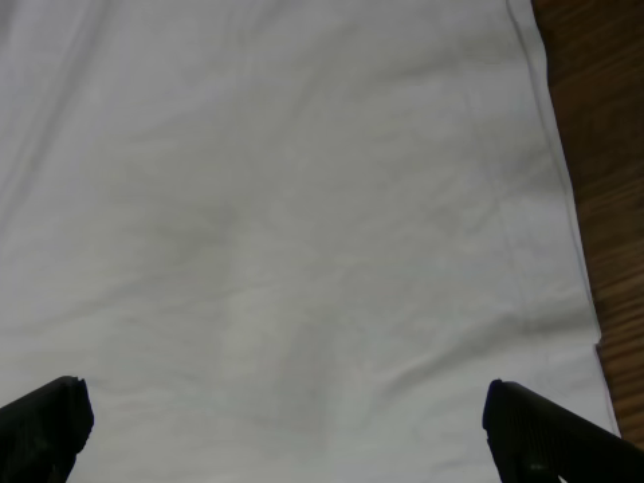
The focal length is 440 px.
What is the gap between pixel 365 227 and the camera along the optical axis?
0.216 metres

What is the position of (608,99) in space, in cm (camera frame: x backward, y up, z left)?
(-18.4, 5.7, -11.5)

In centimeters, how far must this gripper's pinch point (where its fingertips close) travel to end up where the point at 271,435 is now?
17.9

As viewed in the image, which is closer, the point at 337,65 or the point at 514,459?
the point at 514,459

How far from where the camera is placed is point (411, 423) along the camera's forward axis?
0.764 ft

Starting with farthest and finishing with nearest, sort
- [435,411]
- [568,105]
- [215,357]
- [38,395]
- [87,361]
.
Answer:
1. [87,361]
2. [215,357]
3. [435,411]
4. [568,105]
5. [38,395]

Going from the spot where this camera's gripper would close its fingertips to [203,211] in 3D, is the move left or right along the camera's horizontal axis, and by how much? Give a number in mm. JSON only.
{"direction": "left", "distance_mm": 57}

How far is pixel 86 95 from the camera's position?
23.3 centimetres

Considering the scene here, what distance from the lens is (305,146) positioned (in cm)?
21.4

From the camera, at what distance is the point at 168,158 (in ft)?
0.756

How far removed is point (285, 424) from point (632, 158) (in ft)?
0.698

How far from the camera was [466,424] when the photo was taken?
0.227m

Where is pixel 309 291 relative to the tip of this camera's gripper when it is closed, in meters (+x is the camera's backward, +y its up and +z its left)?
(-0.135, 0.008, -0.001)

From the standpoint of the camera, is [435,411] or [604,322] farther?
[435,411]

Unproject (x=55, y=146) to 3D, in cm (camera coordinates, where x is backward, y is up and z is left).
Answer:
(-24.4, 5.6, 15.8)

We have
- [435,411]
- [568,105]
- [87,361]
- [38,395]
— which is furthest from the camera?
[87,361]

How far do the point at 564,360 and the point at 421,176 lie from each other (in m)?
0.107

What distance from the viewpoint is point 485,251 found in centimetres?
20.7

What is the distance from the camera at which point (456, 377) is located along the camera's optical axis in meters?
0.222

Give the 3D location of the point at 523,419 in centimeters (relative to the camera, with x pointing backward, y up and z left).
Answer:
(-8.4, -3.3, -3.7)

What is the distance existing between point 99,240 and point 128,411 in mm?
114

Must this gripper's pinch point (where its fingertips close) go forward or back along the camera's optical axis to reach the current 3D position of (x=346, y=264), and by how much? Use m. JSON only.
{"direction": "forward", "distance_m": 0.127}

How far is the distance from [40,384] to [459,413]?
10.73 inches

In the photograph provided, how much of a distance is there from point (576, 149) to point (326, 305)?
132mm

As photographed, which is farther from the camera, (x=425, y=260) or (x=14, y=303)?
(x=14, y=303)

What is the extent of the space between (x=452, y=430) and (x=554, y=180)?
0.132 meters

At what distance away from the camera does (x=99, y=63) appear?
227 millimetres
